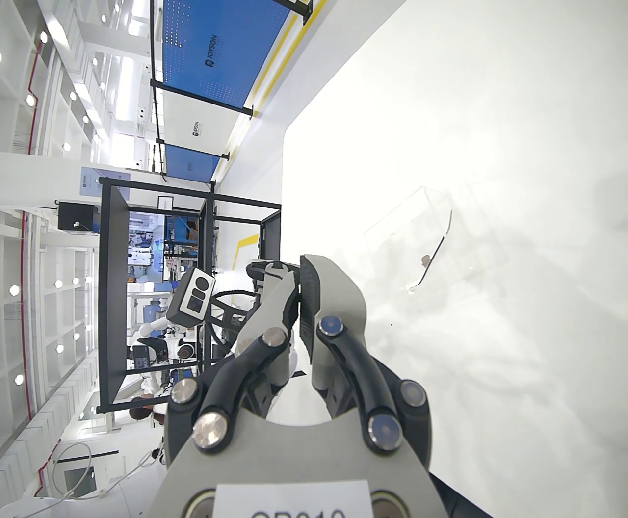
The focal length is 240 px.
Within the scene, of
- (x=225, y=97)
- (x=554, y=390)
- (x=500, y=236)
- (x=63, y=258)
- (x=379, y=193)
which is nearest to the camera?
(x=554, y=390)

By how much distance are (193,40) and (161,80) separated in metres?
0.859

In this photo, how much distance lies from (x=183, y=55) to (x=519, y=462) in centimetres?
381.7

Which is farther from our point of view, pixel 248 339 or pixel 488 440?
pixel 488 440

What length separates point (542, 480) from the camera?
0.548ft

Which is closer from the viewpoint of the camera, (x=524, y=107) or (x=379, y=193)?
(x=524, y=107)

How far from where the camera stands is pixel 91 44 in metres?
3.314

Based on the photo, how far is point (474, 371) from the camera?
0.735 ft

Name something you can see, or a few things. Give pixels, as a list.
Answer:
- clear plastic bag [427, 231]

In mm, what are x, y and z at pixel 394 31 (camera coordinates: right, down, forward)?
(131, -359, 320)

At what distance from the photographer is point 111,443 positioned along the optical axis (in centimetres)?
357.2

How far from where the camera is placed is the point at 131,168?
4.498m

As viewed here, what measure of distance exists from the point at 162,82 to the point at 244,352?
4.091 m

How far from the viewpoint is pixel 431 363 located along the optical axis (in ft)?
0.865

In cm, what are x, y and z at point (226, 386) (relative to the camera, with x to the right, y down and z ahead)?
(-2.4, 3.5, 7.0)

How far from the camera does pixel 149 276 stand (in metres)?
4.316

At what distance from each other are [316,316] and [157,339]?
2.439m

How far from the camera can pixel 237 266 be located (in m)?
3.579
